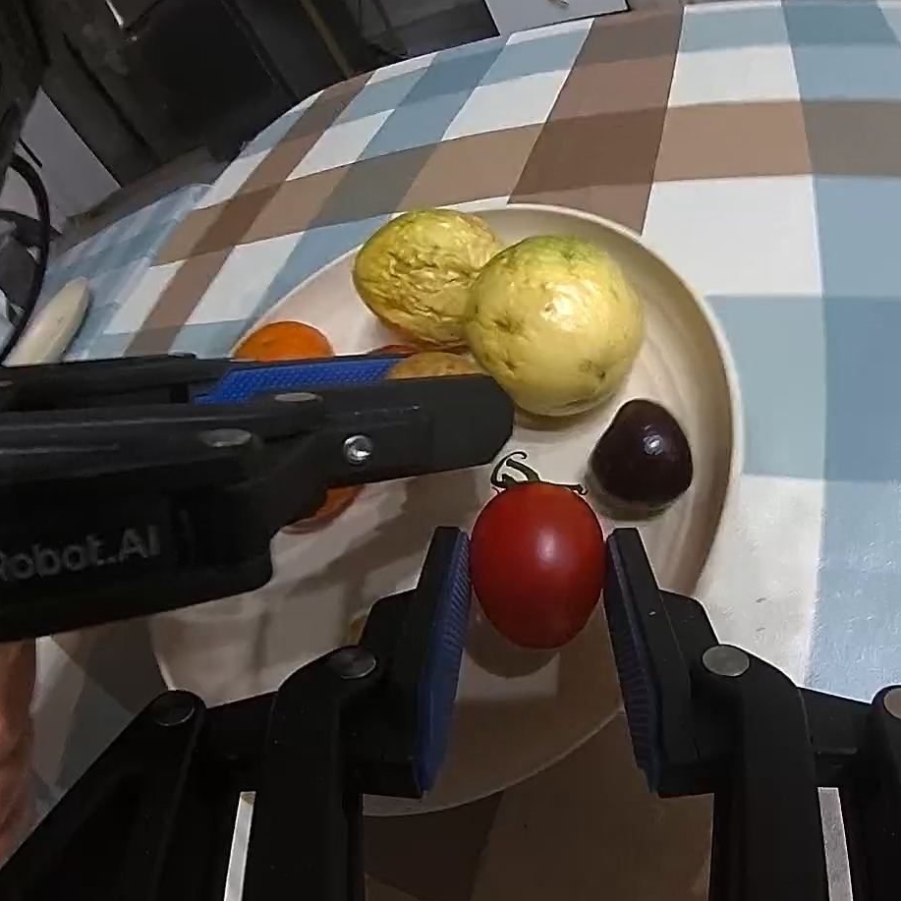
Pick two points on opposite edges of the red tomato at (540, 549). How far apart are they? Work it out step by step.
Actual size ≈ 3.5 cm
Edge pixels: (506, 641), (565, 485)
Size in the image = √((565 − 506)² + (641 − 485)²) = 167 px
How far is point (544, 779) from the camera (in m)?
0.13
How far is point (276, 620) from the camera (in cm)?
17.2
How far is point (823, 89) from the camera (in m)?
0.24
